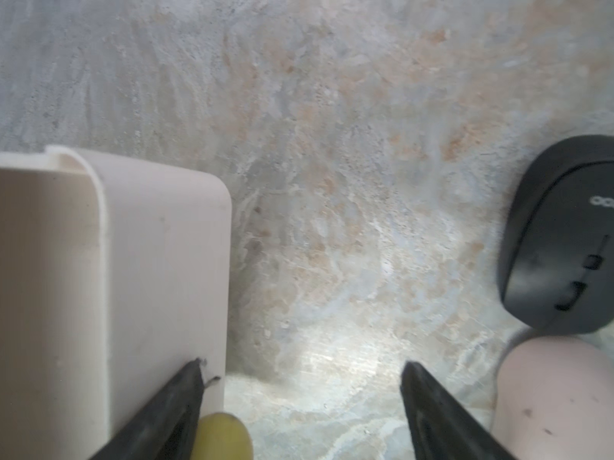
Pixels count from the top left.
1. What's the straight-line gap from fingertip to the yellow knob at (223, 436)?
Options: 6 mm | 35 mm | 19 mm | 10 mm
35 mm
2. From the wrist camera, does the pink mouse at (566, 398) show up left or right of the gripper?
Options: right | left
right
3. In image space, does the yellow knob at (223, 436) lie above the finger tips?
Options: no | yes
no
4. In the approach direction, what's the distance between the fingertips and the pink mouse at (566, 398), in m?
0.015 m
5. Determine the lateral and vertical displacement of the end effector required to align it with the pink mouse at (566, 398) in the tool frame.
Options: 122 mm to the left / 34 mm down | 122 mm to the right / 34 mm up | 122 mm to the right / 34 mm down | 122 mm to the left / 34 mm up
122 mm to the right / 34 mm down
